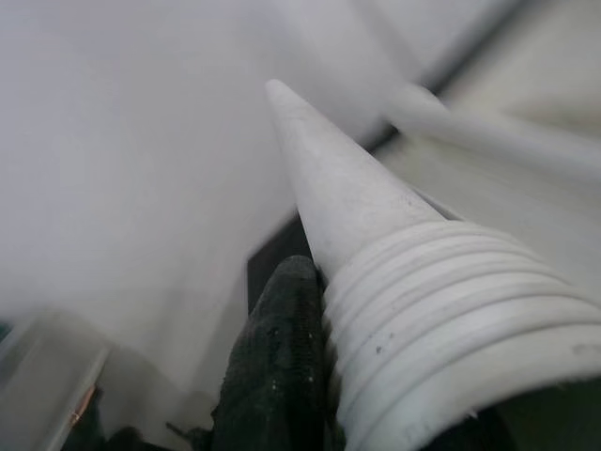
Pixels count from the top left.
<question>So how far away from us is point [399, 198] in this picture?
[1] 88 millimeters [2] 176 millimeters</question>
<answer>1</answer>
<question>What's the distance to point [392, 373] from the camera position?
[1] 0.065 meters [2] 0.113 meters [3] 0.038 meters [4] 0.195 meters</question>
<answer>1</answer>
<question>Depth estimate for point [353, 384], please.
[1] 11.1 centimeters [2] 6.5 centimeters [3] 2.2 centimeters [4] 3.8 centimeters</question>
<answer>2</answer>
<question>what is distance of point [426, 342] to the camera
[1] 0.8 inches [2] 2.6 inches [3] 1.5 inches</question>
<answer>2</answer>
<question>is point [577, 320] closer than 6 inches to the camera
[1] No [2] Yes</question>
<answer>2</answer>
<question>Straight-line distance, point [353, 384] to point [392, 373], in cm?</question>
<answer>0.7 centimeters.</answer>
